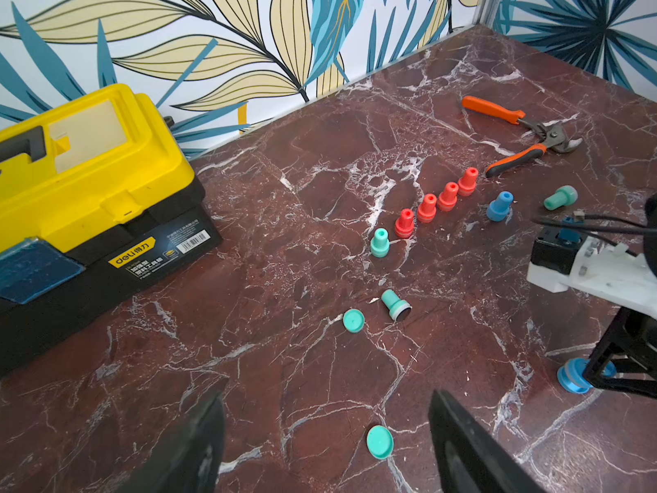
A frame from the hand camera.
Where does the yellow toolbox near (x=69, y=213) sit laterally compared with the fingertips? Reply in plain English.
9.8 inches to the left to line up with the yellow toolbox near (x=69, y=213).
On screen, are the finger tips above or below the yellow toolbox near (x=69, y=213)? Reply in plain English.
The finger tips appear below the yellow toolbox near (x=69, y=213) in the photo.
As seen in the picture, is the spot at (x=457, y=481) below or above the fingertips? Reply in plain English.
The spot at (x=457, y=481) appears below the fingertips in the picture.
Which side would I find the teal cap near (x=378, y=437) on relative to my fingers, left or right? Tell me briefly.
Right, judging by the image.
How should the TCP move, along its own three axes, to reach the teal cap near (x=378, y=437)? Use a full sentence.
Shift 2.1 inches to the right, 8.2 inches down and 4.3 inches forward.
